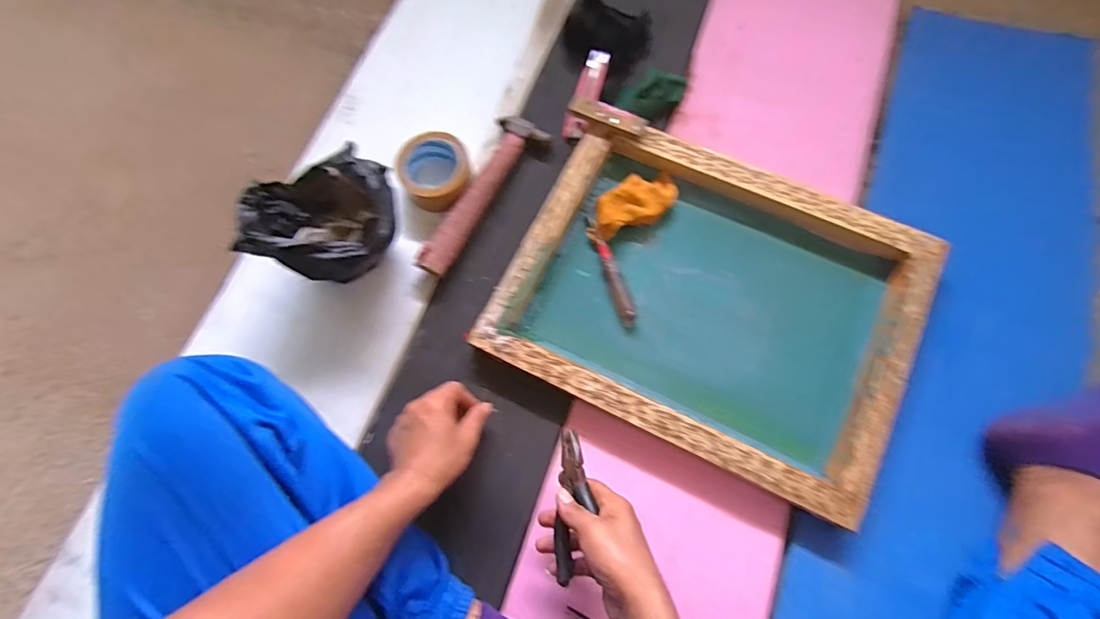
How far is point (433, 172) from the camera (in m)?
0.675
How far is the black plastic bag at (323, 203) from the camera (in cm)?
62.3
